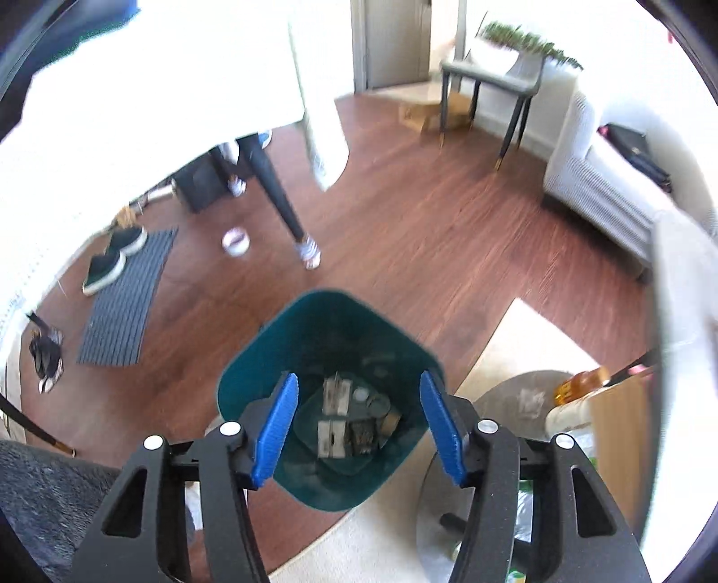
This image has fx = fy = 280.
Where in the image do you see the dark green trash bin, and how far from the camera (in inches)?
x=251, y=372, 13.6 inches
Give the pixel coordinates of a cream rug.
x=530, y=332
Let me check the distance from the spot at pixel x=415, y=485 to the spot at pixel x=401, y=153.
approx. 46.8 inches
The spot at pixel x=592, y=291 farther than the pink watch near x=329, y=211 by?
I don't see any pink watch in this image.
